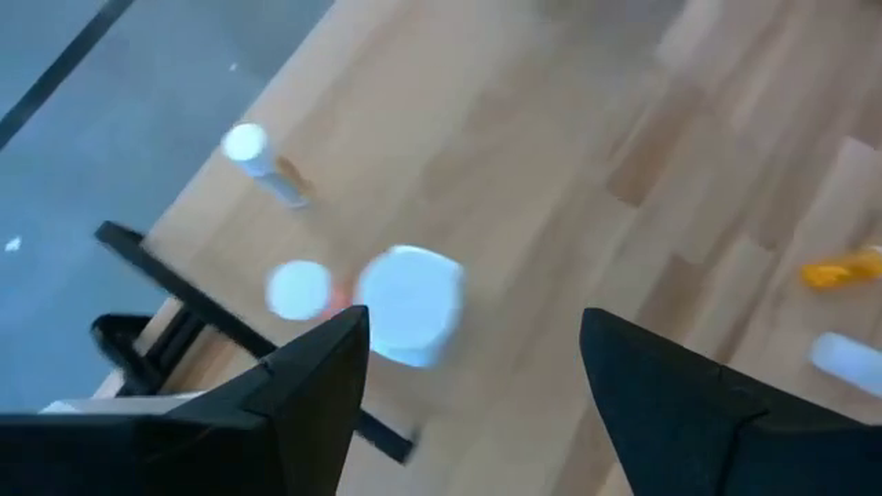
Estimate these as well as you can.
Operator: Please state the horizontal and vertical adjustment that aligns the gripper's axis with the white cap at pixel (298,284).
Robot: left by 7.5 centimeters / down by 2.5 centimeters
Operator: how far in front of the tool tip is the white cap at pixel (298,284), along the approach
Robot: about 8.3 centimeters
